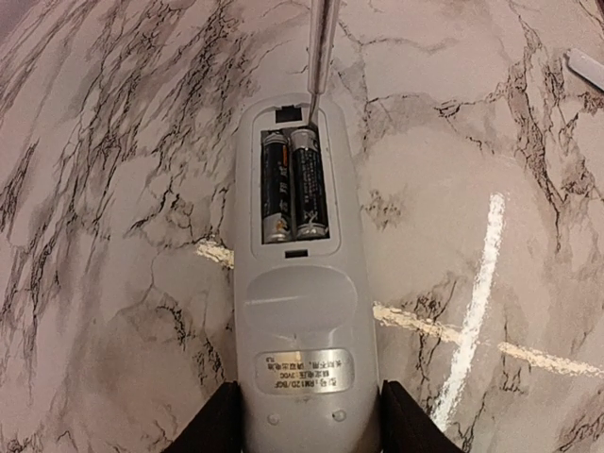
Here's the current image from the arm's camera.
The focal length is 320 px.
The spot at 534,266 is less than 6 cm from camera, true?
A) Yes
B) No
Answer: B
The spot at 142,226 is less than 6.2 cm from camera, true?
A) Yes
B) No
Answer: B
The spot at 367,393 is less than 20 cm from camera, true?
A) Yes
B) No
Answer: A
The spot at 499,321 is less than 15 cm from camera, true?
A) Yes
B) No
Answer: A
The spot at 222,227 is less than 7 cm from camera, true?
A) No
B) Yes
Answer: A
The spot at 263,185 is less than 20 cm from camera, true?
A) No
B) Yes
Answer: B
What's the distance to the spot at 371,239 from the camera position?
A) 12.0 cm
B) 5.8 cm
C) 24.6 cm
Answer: A
